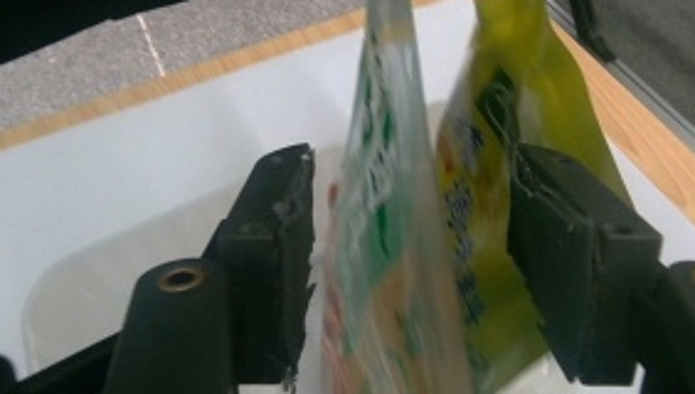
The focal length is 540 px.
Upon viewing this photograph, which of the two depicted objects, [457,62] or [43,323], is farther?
[457,62]

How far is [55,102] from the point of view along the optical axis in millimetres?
1270

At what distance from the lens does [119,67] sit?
131.7 centimetres

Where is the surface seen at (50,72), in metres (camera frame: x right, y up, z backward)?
(-0.728, 0.307, -1.316)

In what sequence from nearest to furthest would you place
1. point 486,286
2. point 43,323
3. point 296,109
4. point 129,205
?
point 486,286 → point 43,323 → point 129,205 → point 296,109

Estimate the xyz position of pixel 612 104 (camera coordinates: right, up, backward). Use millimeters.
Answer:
(213, 74, -417)

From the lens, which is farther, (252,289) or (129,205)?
(129,205)

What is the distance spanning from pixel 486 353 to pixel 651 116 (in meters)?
0.31

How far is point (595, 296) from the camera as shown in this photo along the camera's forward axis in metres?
0.07

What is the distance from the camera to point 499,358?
0.617 ft

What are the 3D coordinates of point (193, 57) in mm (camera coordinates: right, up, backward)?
(-382, 348, -1324)

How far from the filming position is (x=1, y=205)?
36.6 centimetres

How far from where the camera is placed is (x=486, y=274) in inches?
7.28

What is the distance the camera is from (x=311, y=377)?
29.8 centimetres

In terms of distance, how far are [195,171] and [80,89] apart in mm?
1079

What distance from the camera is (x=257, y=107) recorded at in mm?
408

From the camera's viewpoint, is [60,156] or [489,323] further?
[60,156]

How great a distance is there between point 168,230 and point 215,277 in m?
0.20

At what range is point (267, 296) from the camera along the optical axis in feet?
0.25

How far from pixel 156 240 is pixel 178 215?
1.6 centimetres

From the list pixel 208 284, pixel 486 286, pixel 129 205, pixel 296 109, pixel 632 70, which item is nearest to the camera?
pixel 208 284

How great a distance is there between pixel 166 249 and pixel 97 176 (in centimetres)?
15.1

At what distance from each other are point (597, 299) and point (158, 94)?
1.341ft
